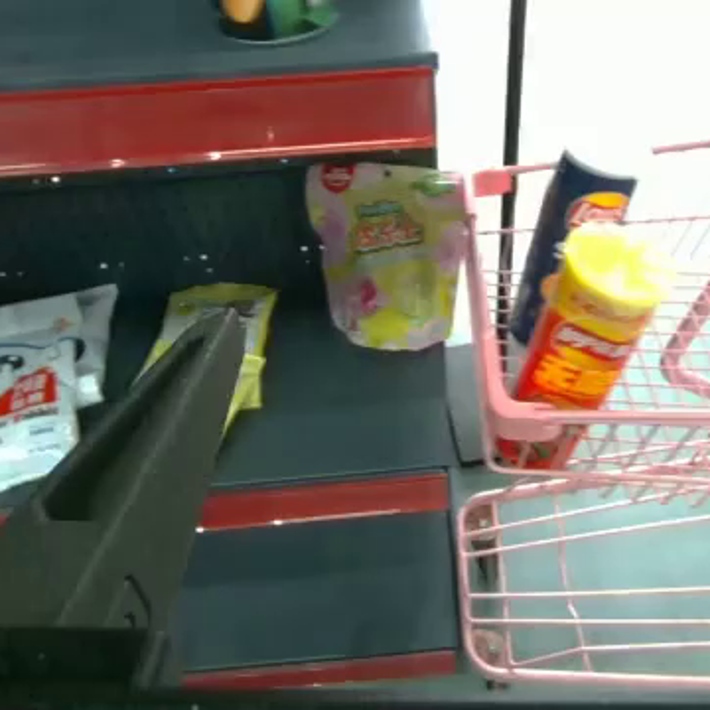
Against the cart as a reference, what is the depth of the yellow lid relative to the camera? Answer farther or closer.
Closer
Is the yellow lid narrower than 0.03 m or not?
No
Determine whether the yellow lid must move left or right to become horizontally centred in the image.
Left
